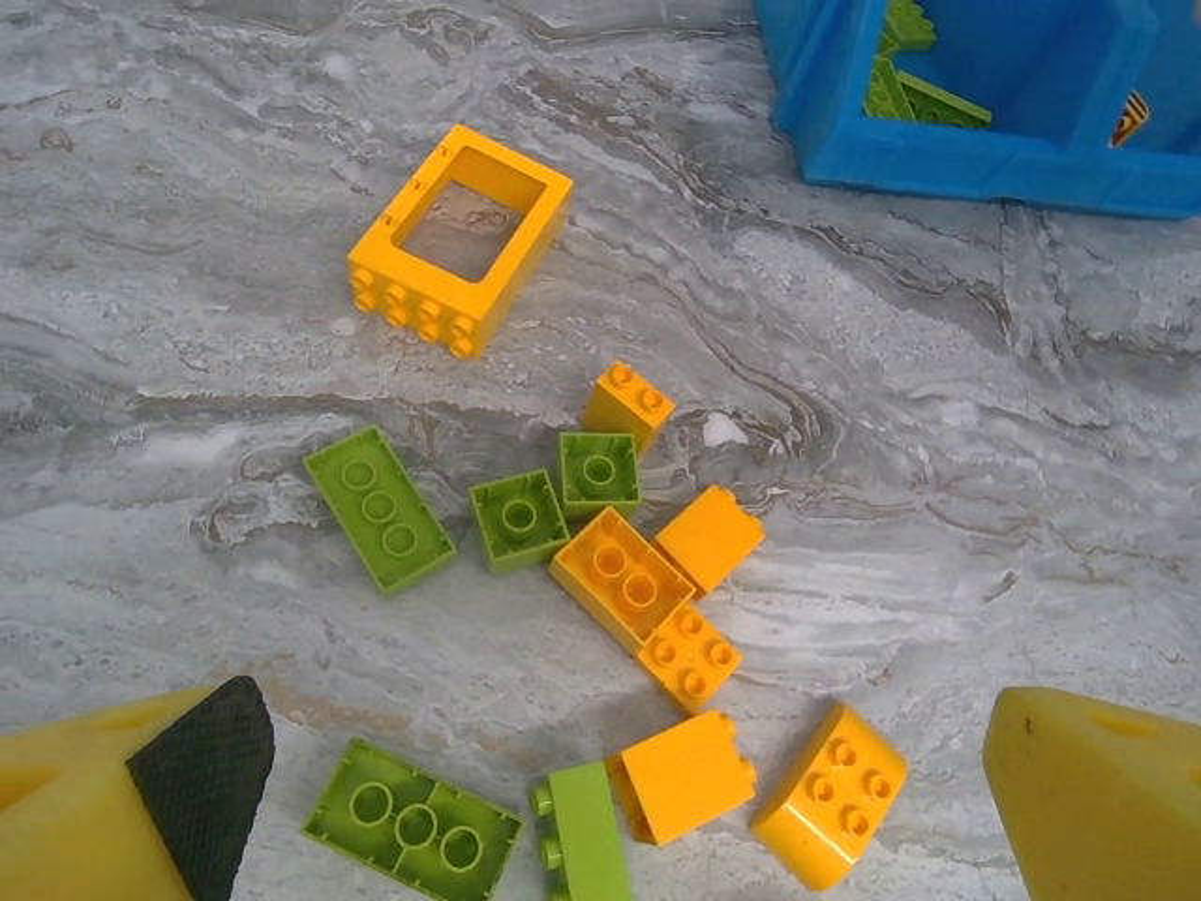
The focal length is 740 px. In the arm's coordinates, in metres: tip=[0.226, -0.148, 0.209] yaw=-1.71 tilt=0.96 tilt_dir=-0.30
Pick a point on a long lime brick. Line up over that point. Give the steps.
Long lime brick: pixel (380, 507)
Going straight down, the gripper lands at: (505, 803)
Offset right in the image ≈ -0.056 m
Offset up in the image ≈ 0.104 m
Image right, in the arm's axes = (cos(yaw), sin(yaw)) = (cos(-1.71), sin(-1.71)) = (-0.139, -0.990)
Image up, in the arm's axes = (-sin(yaw), cos(yaw)) = (0.990, -0.139)
Move = offset right × image right + offset up × image up = -0.056 × (-0.139, -0.990) + 0.104 × (0.990, -0.139) = (0.111, 0.041) m
Goal = tip + move = (0.226, -0.148) + (0.111, 0.041) = (0.337, -0.107) m
Distance to move = √(0.111² + 0.041²) = 0.118 m
Lined up already (within 0.02 m)? 0.118 ≥ 0.02, so no
